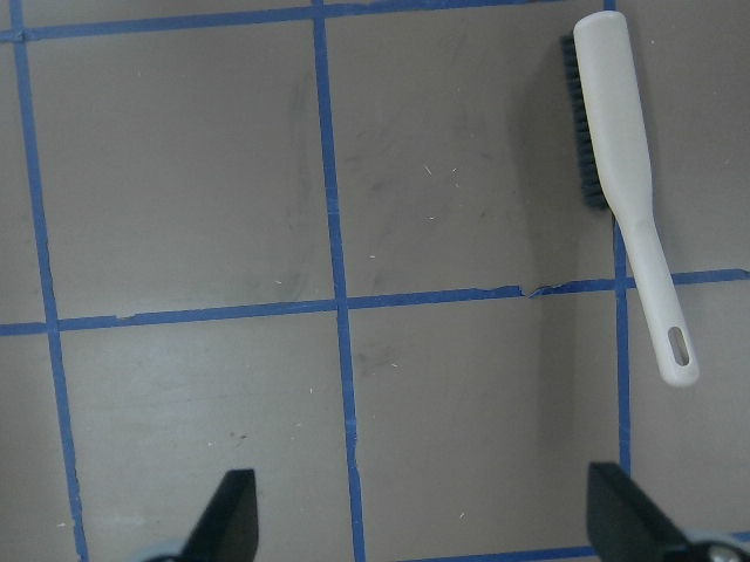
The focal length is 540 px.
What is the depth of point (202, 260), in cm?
45.4
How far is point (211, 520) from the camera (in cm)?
11.9
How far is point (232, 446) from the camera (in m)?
0.471
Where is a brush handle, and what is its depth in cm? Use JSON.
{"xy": [670, 336], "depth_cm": 38.6}
